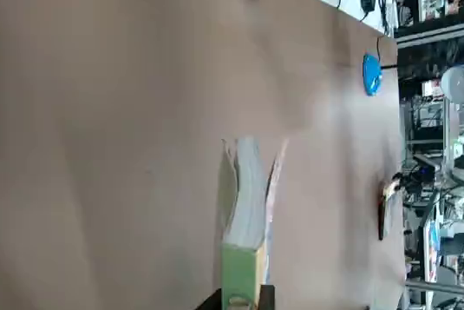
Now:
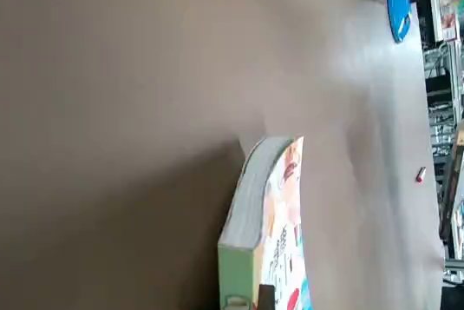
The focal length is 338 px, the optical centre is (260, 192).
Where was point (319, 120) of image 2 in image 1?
[292, 137]
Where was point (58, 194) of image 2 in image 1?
[180, 141]
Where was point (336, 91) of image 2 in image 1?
[307, 123]
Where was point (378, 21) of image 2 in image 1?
[351, 80]
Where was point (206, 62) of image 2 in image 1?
[235, 100]
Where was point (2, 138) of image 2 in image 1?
[170, 119]
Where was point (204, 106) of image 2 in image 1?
[231, 119]
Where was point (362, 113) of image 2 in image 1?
[327, 140]
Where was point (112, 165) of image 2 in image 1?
[196, 135]
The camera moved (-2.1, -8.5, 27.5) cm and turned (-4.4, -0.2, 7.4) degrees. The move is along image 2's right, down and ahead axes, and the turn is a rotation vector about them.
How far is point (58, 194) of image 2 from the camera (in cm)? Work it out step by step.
In image 1: (180, 141)
Lens distortion: small
With the camera's turn undone = (180, 141) rotated by (4.4, 0.2, -7.4) degrees = (173, 125)
Shift in x = 173 − 58 = 115 px
Pixels from centre = 173 − 260 = -87 px
Depth = (focal length × move right − pixels from centre × move ahead) ÷ shift = (338 × (-2.1) − (-87) × 27.5) ÷ 115 = (-709.8 − (-2392.5)) ÷ 115 = 1682.7 ÷ 115 = 14.6 cm
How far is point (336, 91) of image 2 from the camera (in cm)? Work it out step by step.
In image 1: (307, 123)
Lens distortion: small
With the camera's turn undone = (307, 123) rotated by (4.4, 0.2, -7.4) degrees = (298, 90)
Shift in x = 298 − 336 = -38 px
Pixels from centre = 298 − 260 = 38 px
Depth = (focal length × move right − pixels from centre × move ahead) ÷ shift = (338 × (-2.1) − 38 × 27.5) ÷ (-38) = (-709.8 − 1045) ÷ (-38) = -1754.8 ÷ (-38) = 46.2 cm
